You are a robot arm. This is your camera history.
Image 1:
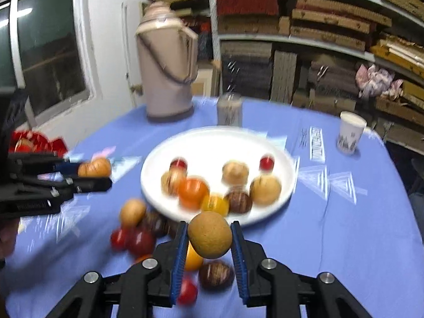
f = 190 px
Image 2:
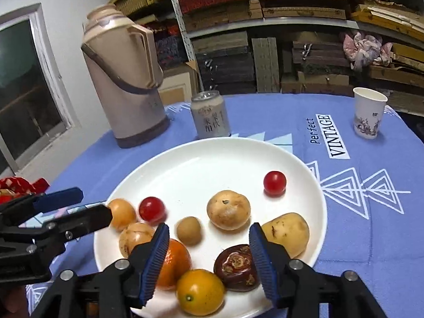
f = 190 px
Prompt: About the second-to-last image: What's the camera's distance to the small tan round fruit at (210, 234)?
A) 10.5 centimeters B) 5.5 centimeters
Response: A) 10.5 centimeters

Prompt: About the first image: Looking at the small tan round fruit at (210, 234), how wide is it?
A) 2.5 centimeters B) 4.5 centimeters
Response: A) 2.5 centimeters

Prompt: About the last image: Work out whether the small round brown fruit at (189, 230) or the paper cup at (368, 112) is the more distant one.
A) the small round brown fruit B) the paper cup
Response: B) the paper cup

